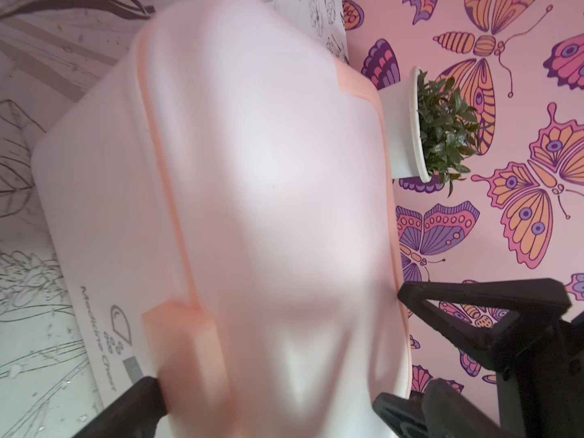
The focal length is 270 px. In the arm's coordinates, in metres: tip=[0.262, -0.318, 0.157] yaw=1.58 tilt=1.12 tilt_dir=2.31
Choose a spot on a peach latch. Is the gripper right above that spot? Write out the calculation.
Peach latch: pixel (188, 359)
Going straight down, the gripper lands at: (295, 393)
Error right in the image: about -0.031 m
Error up in the image: about 0.014 m
Image right, in the arm's axes = (cos(yaw), sin(yaw)) = (cos(1.58), sin(1.58)) = (-0.009, 1.000)
Image up, in the arm's axes = (-sin(yaw), cos(yaw)) = (-1.000, -0.009)
Move = error right * image right + error up * image up = -0.031 * (-0.009, 1.000) + 0.014 * (-1.000, -0.009) = (-0.014, -0.031) m
Goal = tip + move = (0.262, -0.318) + (-0.014, -0.031) = (0.248, -0.349) m
Distance to move = sqrt((-0.014)^2 + (-0.031)^2) = 0.034 m
Lined up (within 0.02 m)? 0.034 >= 0.02, so no
